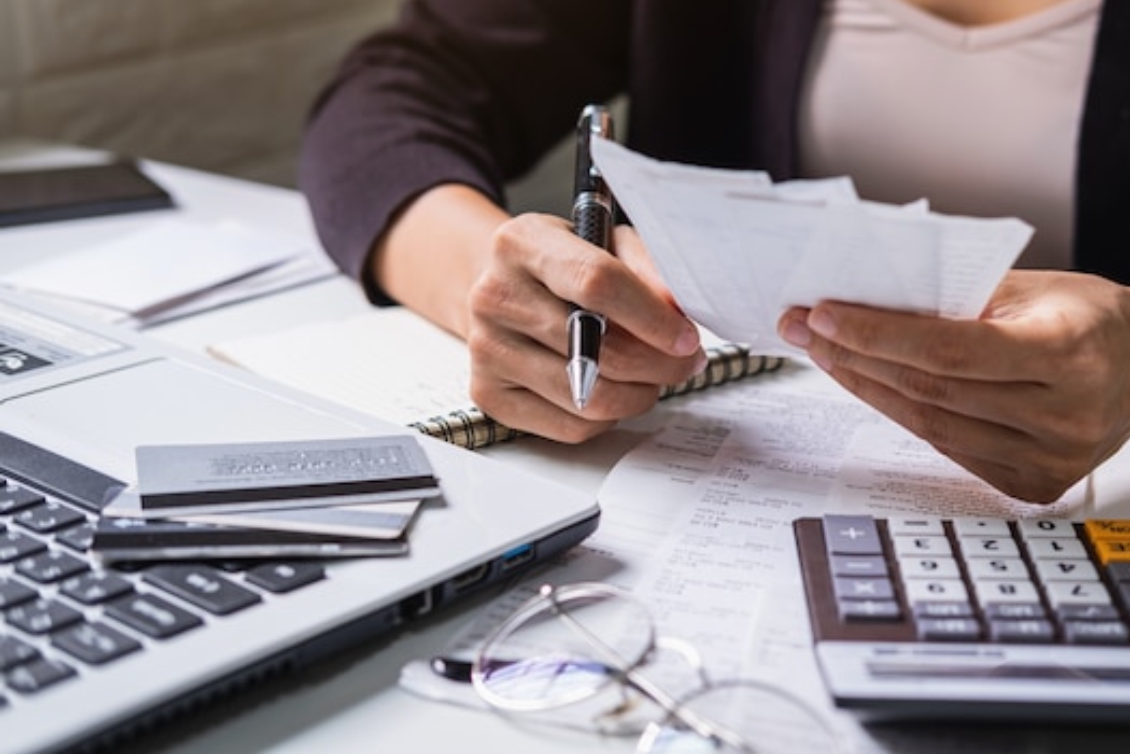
Prompt: Which is the more faraway one, the calculator keypad located at x=1014, y=580 or the pen located at x=597, y=235? Use a full sentence.
Response: Depth comparison of the calculator keypad located at x=1014, y=580 and the pen located at x=597, y=235: the farther is the pen.

Prompt: Who is nearer to the camera, the paper document located at x=799, y=244 or the spiral notebook located at x=420, y=369? Use a full sentence.
Response: Between the paper document located at x=799, y=244 and the spiral notebook located at x=420, y=369, the one closer to the camera is the paper document.

Prompt: How far does the calculator located at x=1023, y=623 lie from the point of view of this shot in centimeters? Tell me briefly.
Response: The depth of the calculator located at x=1023, y=623 is 76.2 cm.

Prompt: The spiral notebook located at x=420, y=369 is how far from the pen located at x=597, y=235 in centimeters? Use a full sentence.
Response: The distance from the pen located at x=597, y=235 to the spiral notebook located at x=420, y=369 is 9.7 cm.

Prompt: Who's farther from the camera here, point x=758, y=391 or point x=306, y=621? Use a full sentence.
Response: Between point x=758, y=391 and point x=306, y=621, the more distant from the lens is point x=758, y=391.

Prompt: From this vantage point, how far off is the pen clip located at x=582, y=145 in centimeters? Use a full sentence.
Response: The picture puts the pen clip located at x=582, y=145 at a depth of 99.1 cm.

Prompt: Distance, point x=758, y=391 to the calculator keypad located at x=1014, y=580 in centimeters? Use a full sentence.
Response: Point x=758, y=391 and the calculator keypad located at x=1014, y=580 sit about 22.2 cm from each other.

Prompt: How far is the calculator located at x=1023, y=623 from the pen clip located at x=582, y=145 in centimeters? Use a full sentence.
Response: The calculator located at x=1023, y=623 and the pen clip located at x=582, y=145 are 31.7 cm apart.

